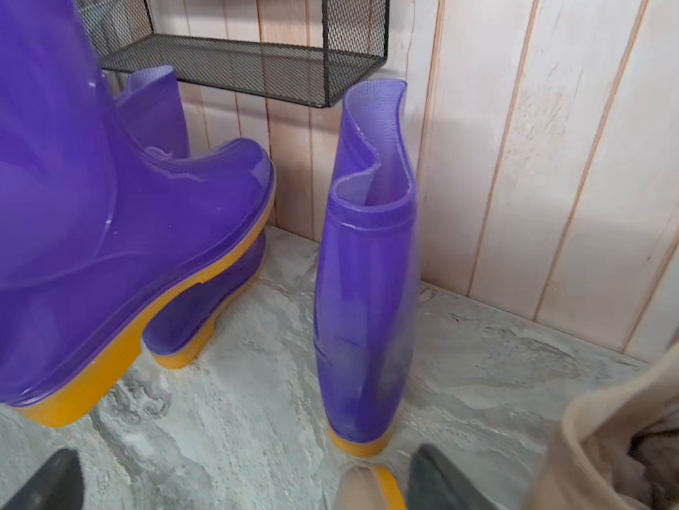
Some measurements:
**Question:** What's the distance to the spot at pixel (301, 131) from the camera position (millimeters)?
**Answer:** 588 mm

**Question:** I'd like the distance from the camera to the spot at pixel (415, 382). (Unit: millimeters)
**Answer:** 473 mm

**Question:** Work out how far the spot at pixel (244, 19) is from the camera's viewpoint. (Unit: millimeters)
**Answer:** 515 mm

**Question:** How far into the scene is the spot at pixel (46, 400), counting from the camera (millimeters)?
**Answer:** 212 mm

**Question:** Could you estimate how far the spot at pixel (2, 168) is from the camera (millimeters)?
**Answer:** 168 mm

**Question:** dist the spot at pixel (301, 131) to the spot at pixel (513, 435) (millimeters)?
**Answer:** 394 mm

**Question:** Of the two, the spot at pixel (513, 435) and the spot at pixel (302, 184), which one is farther back?
**Answer:** the spot at pixel (302, 184)

**Question:** What's the length of the vector from the spot at pixel (415, 382) to the spot at pixel (302, 184) (millimeters)?
**Answer:** 299 mm

